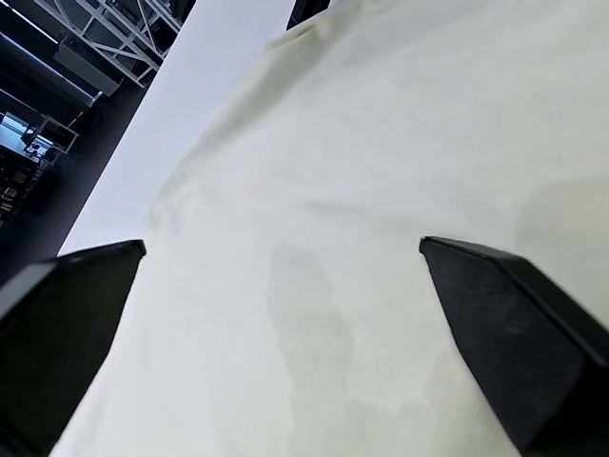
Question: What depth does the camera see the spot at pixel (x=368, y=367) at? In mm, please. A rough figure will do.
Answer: Approx. 123 millimetres.

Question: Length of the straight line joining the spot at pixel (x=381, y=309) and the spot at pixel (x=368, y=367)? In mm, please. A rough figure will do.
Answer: Approx. 25 millimetres.

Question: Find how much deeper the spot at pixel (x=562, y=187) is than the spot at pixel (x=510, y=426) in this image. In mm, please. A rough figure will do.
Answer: Approx. 48 millimetres.

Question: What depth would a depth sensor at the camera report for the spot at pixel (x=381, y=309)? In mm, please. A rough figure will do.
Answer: Approx. 129 millimetres.

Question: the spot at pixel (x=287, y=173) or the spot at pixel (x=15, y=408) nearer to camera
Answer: The spot at pixel (x=15, y=408).

